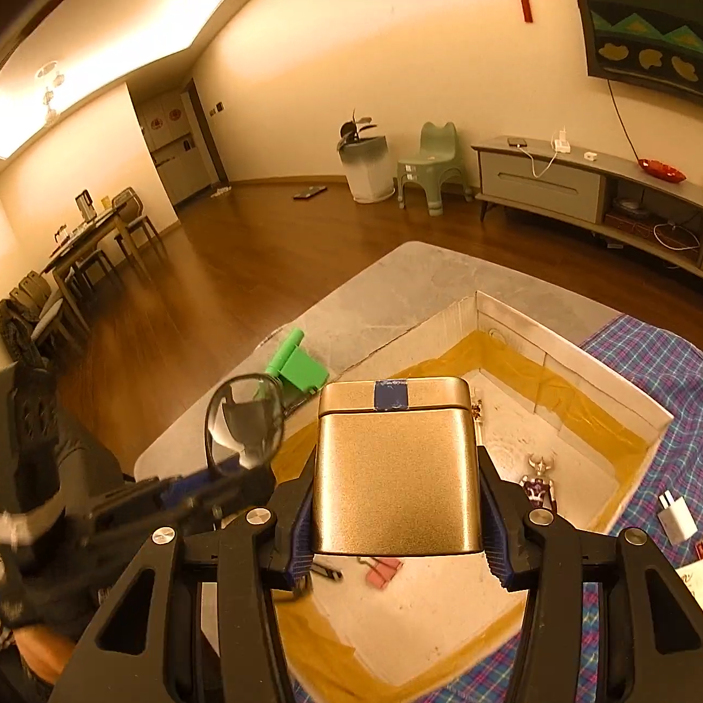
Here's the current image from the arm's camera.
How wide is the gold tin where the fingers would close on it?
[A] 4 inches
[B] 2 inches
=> B
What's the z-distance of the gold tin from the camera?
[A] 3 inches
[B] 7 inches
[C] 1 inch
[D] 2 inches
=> A
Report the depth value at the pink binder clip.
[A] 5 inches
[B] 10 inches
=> B
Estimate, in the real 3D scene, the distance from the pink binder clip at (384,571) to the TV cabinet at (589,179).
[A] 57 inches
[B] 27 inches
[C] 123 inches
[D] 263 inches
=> A
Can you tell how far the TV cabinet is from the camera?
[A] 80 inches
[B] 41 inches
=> B
